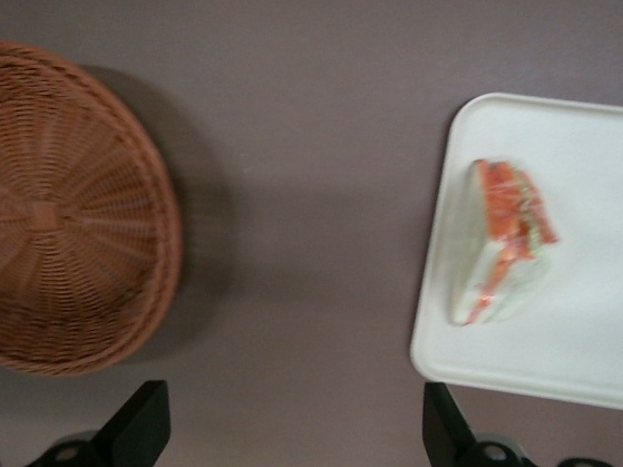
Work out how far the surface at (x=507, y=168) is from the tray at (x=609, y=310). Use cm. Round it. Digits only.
17

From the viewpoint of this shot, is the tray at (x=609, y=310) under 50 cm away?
Yes.

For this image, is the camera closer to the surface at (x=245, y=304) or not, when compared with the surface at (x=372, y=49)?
No.

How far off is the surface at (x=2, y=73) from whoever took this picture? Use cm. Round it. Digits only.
37

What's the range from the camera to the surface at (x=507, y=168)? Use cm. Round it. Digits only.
35

